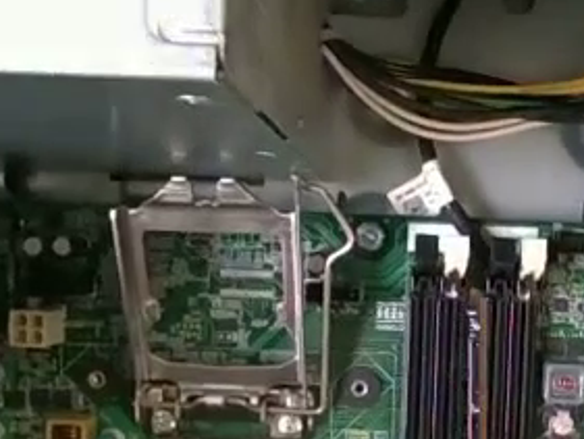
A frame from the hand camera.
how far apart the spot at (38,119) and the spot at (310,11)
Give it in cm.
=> About 7.5 cm
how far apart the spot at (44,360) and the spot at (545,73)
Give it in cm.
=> About 16.5 cm
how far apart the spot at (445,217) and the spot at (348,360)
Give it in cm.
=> About 4.9 cm
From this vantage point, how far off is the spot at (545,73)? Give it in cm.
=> About 23.6 cm
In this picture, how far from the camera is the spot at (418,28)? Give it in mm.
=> About 241 mm
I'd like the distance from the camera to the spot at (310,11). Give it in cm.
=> About 19.1 cm
